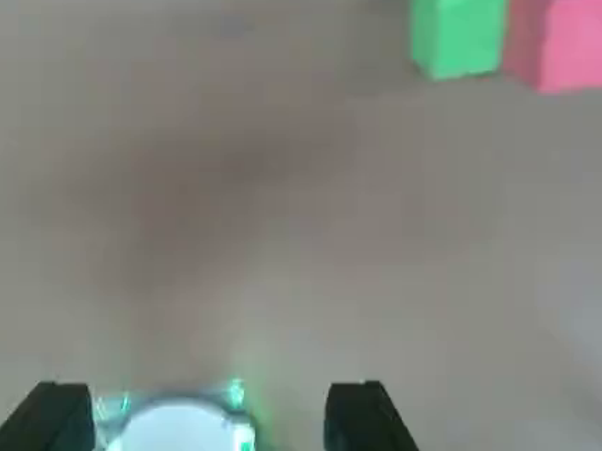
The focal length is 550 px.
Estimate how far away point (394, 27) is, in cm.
44.4
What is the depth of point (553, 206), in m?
0.55
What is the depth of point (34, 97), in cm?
45.8
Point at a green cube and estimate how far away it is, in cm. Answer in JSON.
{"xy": [458, 23], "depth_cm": 38.9}
